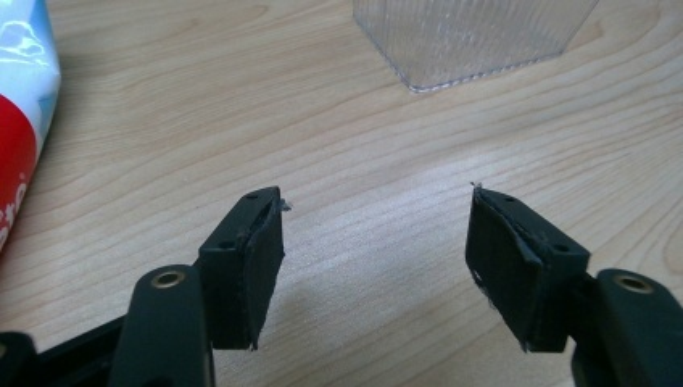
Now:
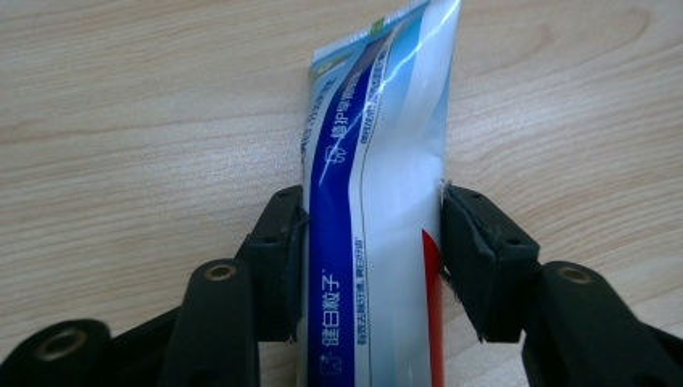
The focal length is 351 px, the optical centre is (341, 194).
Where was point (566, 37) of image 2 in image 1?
[208, 22]
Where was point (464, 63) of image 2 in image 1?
[129, 42]
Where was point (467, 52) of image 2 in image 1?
[133, 37]
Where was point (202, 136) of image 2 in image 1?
out of view
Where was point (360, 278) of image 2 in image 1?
moved
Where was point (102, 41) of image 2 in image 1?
out of view
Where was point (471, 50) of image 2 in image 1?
[136, 36]
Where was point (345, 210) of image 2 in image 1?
out of view
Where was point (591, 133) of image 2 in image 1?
[216, 64]
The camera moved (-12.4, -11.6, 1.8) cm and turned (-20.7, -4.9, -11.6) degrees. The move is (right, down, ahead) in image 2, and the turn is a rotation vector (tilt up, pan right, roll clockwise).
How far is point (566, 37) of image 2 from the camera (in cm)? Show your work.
In image 1: (208, 22)
Lens distortion: small
Corrected for the turn = (208, 22) rotated by (20.7, 4.9, 11.6) degrees = (268, -201)
Disparity in x = 268 - 566 = -298 px
Pixels from centre = 268 - 341 = -73 px
Depth = (focal length × move right - pixels from centre × move ahead) / disparity = (351 × (-12.4) - (-73) × 1.8) / (-298) = (-4352.4 - (-131.4)) / (-298) = -4221 / (-298) = 14.2 cm
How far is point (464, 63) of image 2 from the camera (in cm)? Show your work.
In image 1: (129, 42)
Lens distortion: small
Corrected for the turn = (129, 42) rotated by (20.7, 4.9, 11.6) degrees = (170, -184)
Disparity in x = 170 - 464 = -294 px
Pixels from centre = 170 - 341 = -171 px
Depth = (focal length × move right - pixels from centre × move ahead) / disparity = (351 × (-12.4) - (-171) × 1.8) / (-294) = (-4352.4 - (-307.8)) / (-294) = -4044.6 / (-294) = 13.8 cm
